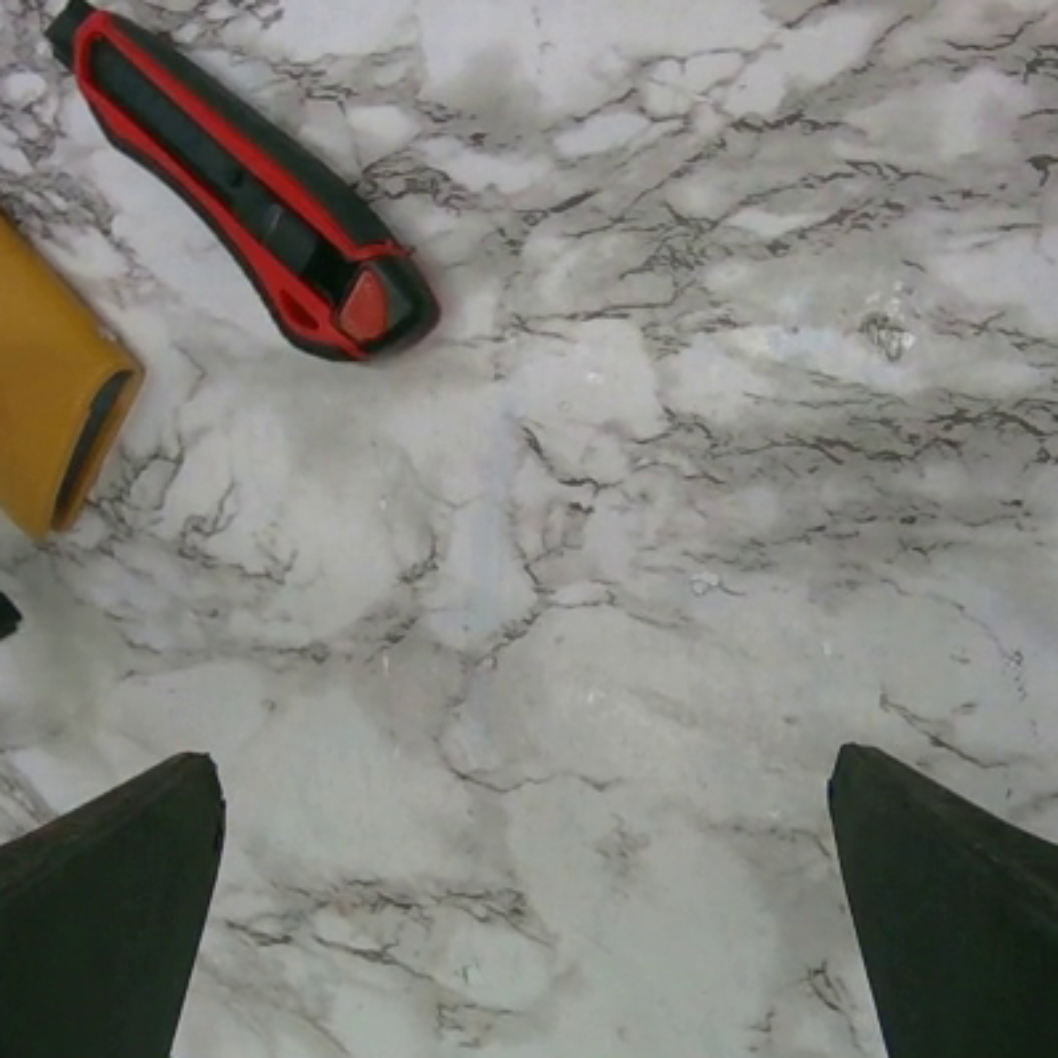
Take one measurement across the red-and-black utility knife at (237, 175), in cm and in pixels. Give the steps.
Real span ≈ 3.4 cm
Edges: (196, 212), (284, 134)
Span in the image = √((284 - 196)² + (212 - 134)²) = 118 px
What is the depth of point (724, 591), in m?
0.249
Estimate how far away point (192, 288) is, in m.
0.319
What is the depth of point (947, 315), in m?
0.216
